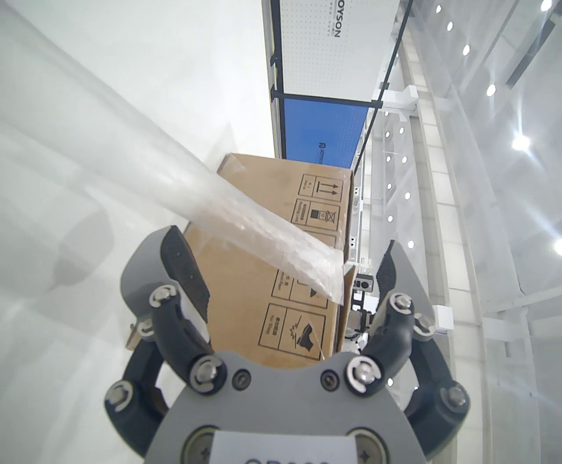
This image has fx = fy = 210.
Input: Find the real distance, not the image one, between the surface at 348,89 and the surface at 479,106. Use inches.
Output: 195.4 inches
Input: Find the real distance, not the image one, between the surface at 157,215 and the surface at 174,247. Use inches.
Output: 3.8 inches
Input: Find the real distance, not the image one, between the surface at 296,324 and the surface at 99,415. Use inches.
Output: 6.5 inches
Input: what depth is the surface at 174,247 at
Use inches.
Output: 3.9 inches
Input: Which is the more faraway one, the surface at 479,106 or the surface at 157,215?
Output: The surface at 479,106
